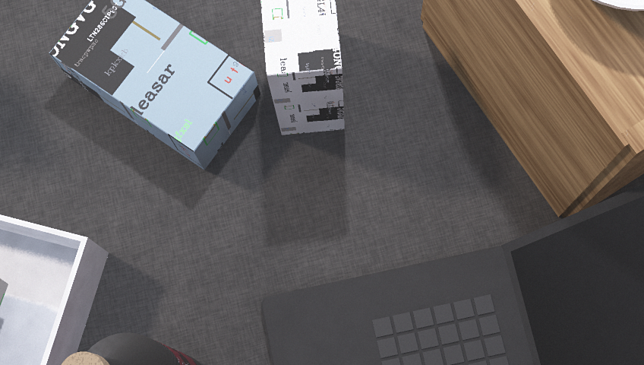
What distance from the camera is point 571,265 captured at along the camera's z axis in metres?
0.83

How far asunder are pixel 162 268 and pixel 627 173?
429 mm

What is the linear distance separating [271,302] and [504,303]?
214mm

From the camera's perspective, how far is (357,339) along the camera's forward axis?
88.9 centimetres

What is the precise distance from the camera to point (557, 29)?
0.72m

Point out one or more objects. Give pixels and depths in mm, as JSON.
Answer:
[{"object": "box", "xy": [158, 75], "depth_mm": 903}]

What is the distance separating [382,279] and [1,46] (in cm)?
45.0

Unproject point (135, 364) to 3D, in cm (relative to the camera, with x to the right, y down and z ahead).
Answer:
(-12.9, 12.6, 67.7)

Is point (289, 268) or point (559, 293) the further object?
point (289, 268)

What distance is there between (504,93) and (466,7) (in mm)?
86

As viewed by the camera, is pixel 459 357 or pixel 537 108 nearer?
pixel 537 108

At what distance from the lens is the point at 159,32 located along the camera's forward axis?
0.91 metres

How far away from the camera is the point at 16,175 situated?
95.1cm

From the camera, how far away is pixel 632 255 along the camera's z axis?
0.77 meters

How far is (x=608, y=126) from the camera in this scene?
0.70 m

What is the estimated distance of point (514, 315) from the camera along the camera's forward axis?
2.917 feet

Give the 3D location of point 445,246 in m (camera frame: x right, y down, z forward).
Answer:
(0.116, 0.060, 0.919)

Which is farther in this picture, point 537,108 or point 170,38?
point 170,38
